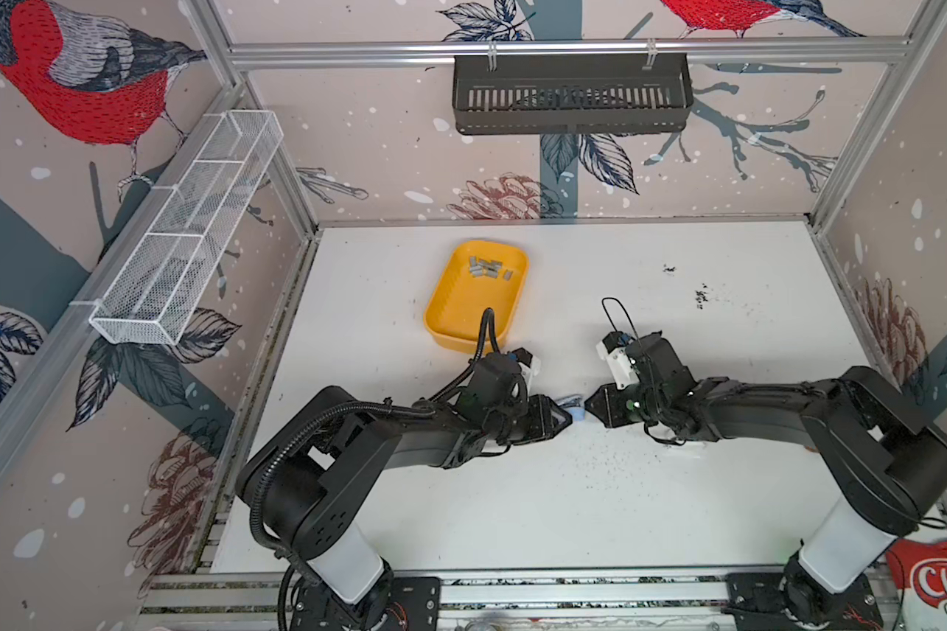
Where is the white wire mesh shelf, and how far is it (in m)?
(185, 222), 0.801 m
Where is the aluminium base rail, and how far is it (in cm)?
(713, 624), 73.2 cm
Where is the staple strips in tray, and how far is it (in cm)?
(477, 267), 114.7 cm
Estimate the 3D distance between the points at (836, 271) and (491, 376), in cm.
88.2
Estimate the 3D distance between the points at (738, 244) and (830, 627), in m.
0.71
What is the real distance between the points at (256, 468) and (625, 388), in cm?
54.0
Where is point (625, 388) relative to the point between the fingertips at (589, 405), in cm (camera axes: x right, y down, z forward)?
4.9, -4.9, -8.0
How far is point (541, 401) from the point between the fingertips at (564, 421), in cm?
11.0
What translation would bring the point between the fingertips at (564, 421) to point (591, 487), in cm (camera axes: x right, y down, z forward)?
4.0, 9.2, -4.8
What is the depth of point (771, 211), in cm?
127.2
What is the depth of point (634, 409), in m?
0.81
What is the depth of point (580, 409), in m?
0.92
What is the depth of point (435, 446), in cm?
62.8
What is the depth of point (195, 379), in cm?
88.7
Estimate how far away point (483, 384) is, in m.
0.73
